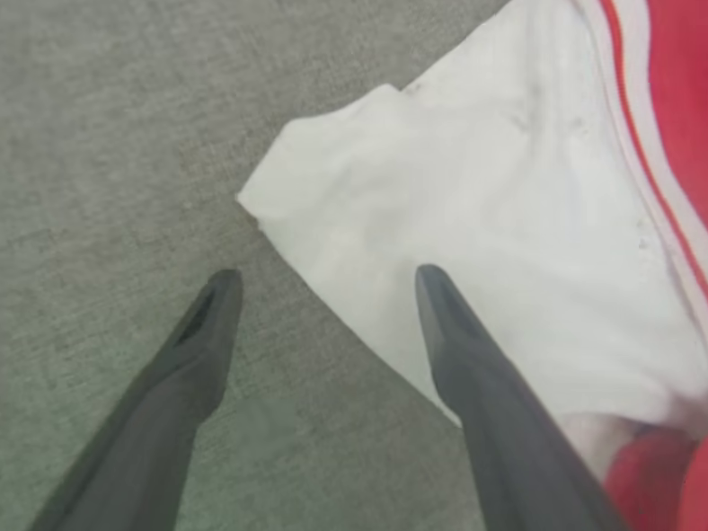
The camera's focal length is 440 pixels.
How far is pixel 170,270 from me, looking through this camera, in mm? 107mm
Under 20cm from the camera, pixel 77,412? yes
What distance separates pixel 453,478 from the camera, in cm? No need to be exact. 12cm
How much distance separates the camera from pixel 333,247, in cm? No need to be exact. 11cm
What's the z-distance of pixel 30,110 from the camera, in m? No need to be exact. 0.11m
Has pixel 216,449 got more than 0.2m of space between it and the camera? no
